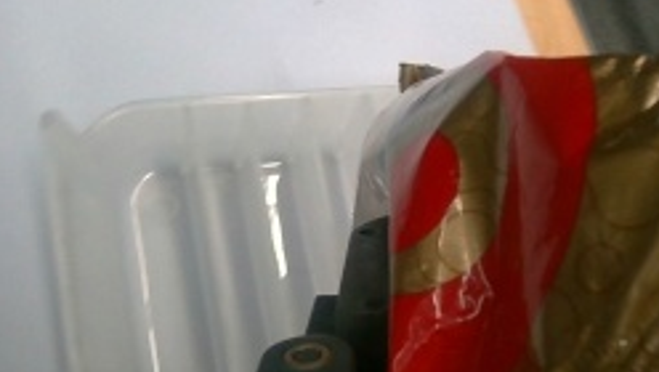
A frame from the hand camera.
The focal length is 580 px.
> Which of the gold-and-red foil packet at (588, 298) and the point at (99, 317) is the camera farther from?
the point at (99, 317)
> Which of the point at (546, 195) and the point at (213, 237) is the camera farther from?
the point at (213, 237)
> Which of the point at (189, 54) and the point at (511, 213) is the camera farther from?
the point at (189, 54)
